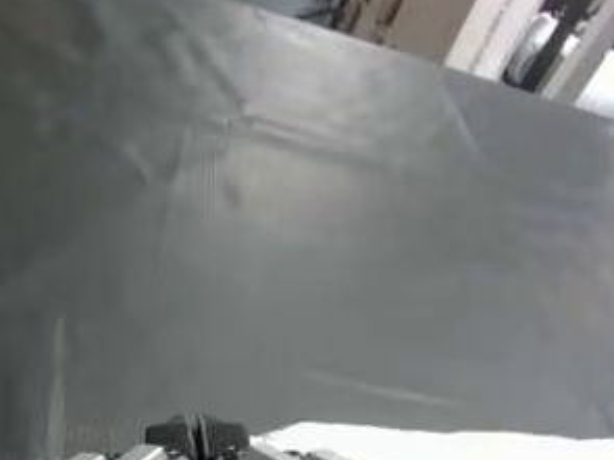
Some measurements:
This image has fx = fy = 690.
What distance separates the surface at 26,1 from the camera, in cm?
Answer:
43.0 cm
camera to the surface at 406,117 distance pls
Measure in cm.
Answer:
49.4 cm
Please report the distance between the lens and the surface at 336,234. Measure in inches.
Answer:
14.2 in
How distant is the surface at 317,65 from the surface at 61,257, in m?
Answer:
0.290 m
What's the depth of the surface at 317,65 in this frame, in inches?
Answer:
20.0 in
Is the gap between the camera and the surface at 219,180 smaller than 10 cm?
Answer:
No
